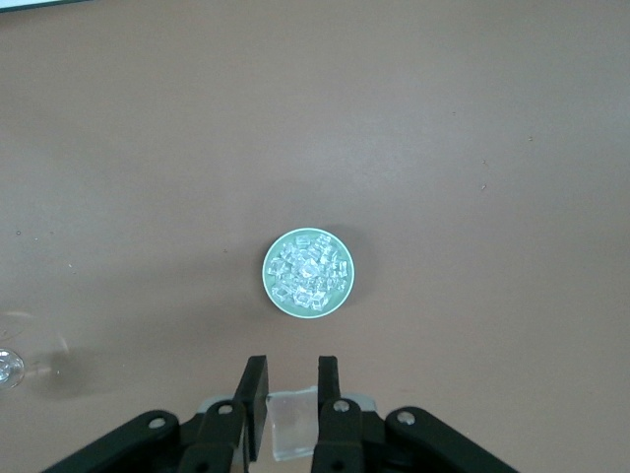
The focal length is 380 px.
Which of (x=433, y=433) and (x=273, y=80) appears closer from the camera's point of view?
(x=433, y=433)

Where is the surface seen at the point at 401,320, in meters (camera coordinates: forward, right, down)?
(0.620, 0.137, 0.134)

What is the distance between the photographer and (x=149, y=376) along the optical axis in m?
0.625

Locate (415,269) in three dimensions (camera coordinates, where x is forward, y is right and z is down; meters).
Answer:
(0.611, 0.158, 0.050)

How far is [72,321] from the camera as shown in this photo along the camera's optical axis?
0.614 meters

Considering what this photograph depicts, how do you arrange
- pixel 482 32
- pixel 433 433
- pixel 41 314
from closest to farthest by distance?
pixel 433 433 < pixel 482 32 < pixel 41 314

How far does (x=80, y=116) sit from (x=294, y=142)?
332mm

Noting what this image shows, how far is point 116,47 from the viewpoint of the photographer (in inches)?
22.45

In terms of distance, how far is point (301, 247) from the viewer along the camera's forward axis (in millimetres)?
569

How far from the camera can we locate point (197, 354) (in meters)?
0.622

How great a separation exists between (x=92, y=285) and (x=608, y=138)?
0.852 m

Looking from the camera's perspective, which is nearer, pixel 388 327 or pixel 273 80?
pixel 273 80

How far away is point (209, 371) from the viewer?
626 mm

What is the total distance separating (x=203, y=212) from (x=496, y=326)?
1.671ft

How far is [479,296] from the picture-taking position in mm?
617

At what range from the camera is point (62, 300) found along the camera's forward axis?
2.001 ft

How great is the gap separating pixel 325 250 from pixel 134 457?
479mm

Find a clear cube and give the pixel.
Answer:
(292, 425)
